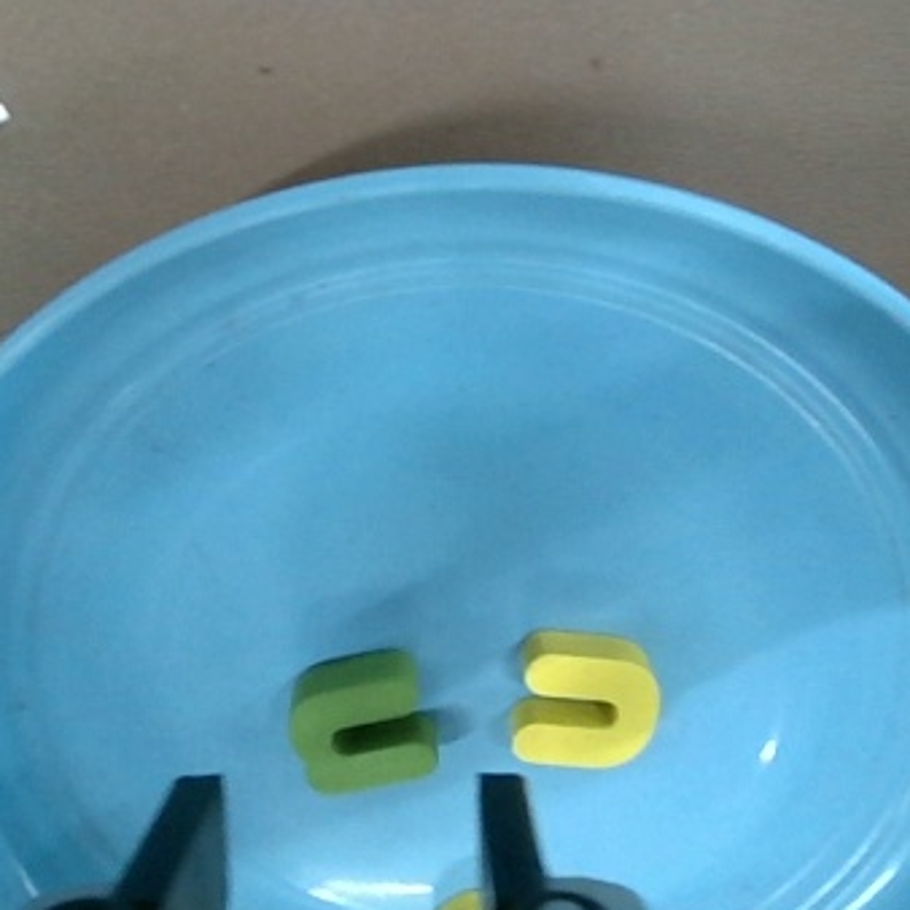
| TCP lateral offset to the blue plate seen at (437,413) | right by 1.3 cm |
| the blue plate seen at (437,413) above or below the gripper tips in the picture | above |
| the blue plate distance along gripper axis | 0.6 cm |
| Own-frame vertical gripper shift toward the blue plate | up |
